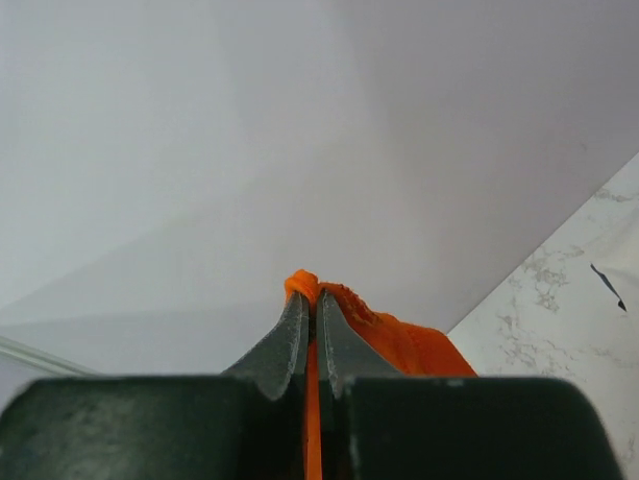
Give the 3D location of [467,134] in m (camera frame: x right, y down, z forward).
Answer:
(0.229, -0.164, 0.631)

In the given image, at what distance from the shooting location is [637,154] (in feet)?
2.096

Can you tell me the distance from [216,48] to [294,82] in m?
0.119

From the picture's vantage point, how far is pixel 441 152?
649 mm

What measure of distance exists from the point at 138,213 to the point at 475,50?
1.975 ft

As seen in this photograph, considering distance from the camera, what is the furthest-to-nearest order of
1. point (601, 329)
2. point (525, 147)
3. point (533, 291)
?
point (533, 291), point (525, 147), point (601, 329)

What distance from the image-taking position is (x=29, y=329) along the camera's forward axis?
874 mm

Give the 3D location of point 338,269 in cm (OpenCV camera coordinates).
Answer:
(3.6, 5.7, 77.6)

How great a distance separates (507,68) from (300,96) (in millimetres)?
298

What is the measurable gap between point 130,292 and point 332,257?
41.4 centimetres

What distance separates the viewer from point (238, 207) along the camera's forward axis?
2.331ft

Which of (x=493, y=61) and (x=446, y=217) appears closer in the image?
(x=493, y=61)

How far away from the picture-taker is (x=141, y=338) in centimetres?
88.4

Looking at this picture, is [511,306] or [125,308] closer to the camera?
[511,306]

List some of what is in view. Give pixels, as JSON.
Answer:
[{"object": "orange cloth", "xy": [404, 342]}]

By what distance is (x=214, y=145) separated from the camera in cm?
65.3

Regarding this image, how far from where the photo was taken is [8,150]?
2.173 ft

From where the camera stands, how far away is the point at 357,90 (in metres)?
0.602
